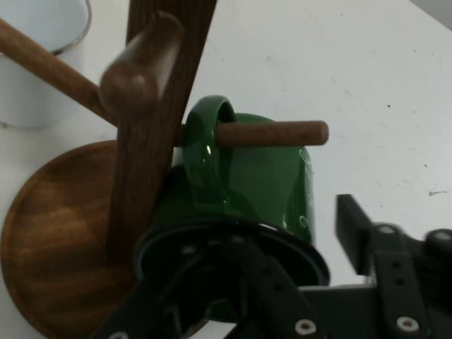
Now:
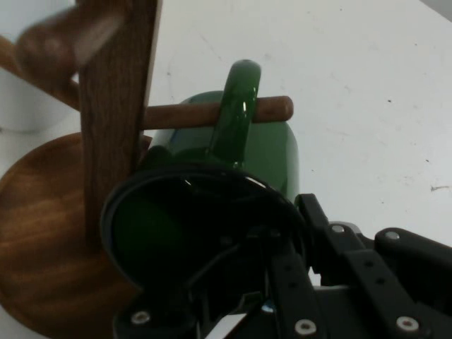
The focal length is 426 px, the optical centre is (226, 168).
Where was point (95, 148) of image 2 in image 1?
[127, 162]
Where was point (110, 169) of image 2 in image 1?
[139, 181]
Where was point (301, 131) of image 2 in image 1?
hidden
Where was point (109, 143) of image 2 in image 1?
[141, 157]
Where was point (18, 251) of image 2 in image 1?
[38, 257]
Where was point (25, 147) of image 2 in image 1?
[45, 155]
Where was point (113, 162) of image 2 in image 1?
[143, 175]
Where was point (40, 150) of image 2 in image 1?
[61, 158]
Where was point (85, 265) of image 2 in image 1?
[104, 272]
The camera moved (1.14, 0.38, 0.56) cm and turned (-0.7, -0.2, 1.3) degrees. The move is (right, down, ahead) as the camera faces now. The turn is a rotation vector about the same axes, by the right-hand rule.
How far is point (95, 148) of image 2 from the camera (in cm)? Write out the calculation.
Same point in image 1: (127, 162)
Lens distortion: small
Corrected for the turn = (127, 162) rotated by (0.7, 0.2, -1.3) degrees = (128, 159)
Parallax in x = 128 - 95 = 33 px
Pixels from centre = 128 - 226 = -98 px
Depth = (focal length * move right - pixels from centre * move ahead) / parallax = (426 * 1.14 - (-98) * 0.56) / 33 = (485.64 - (-54.88)) / 33 = 540.52 / 33 = 16.4 cm
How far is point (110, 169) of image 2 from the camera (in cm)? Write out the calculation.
Same point in image 1: (139, 181)
Lens distortion: small
Corrected for the turn = (139, 181) rotated by (0.7, 0.2, -1.3) degrees = (141, 178)
Parallax in x = 141 - 110 = 31 px
Pixels from centre = 141 - 226 = -85 px
Depth = (focal length * move right - pixels from centre * move ahead) / parallax = (426 * 1.14 - (-85) * 0.56) / 31 = (485.64 - (-47.6)) / 31 = 533.24 / 31 = 17.2 cm
